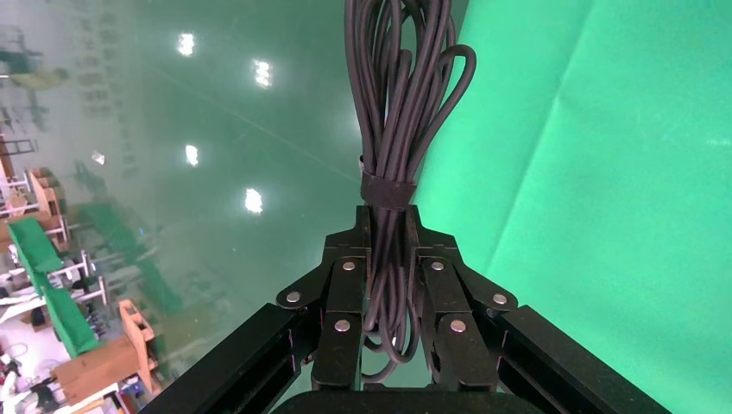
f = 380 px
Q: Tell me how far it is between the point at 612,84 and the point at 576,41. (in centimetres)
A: 4.7 cm
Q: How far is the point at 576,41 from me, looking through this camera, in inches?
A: 12.4 in
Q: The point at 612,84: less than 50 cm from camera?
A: Yes
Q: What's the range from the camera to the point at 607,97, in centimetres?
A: 31.3 cm
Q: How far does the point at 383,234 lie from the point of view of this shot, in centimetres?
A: 15.3 cm
